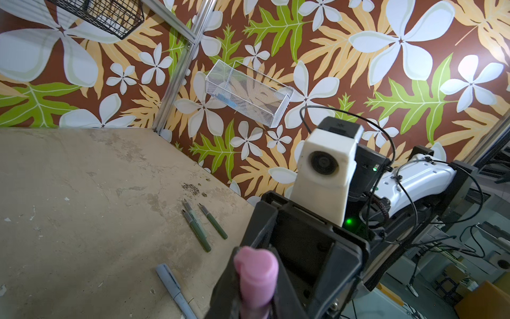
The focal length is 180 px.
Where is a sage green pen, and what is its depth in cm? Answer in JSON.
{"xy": [190, 219], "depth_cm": 43.8}
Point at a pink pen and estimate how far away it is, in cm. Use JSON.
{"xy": [255, 263], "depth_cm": 6.6}
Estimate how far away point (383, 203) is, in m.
0.279
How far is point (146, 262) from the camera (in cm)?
31.1
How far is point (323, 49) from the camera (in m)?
0.612
